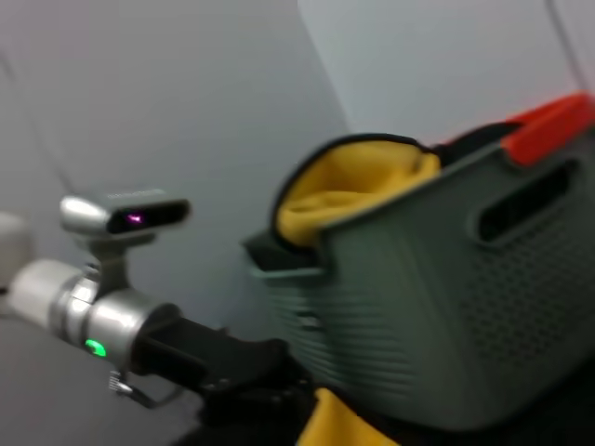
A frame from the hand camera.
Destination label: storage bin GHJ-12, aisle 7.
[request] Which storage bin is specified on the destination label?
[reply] GHJ-12
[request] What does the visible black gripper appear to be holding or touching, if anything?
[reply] Something yellow, apparently fabric.
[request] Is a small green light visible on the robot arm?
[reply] Yes, it is.
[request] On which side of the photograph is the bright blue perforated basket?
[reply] The basket is grey, not blue; it is on the right.
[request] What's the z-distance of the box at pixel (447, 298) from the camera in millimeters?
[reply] The box at pixel (447, 298) sits about 422 millimeters away.
